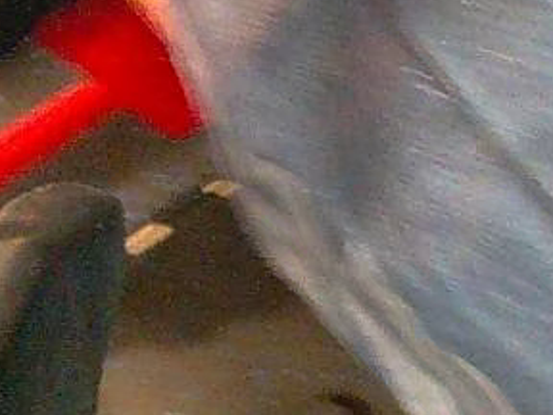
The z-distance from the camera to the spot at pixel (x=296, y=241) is 36.6 cm.
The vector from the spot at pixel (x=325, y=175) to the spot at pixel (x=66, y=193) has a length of 19.9 cm.
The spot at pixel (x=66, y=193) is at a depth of 9.3 cm.
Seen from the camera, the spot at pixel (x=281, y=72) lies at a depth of 26.7 cm.
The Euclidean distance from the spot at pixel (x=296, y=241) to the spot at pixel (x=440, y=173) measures 15.8 cm.
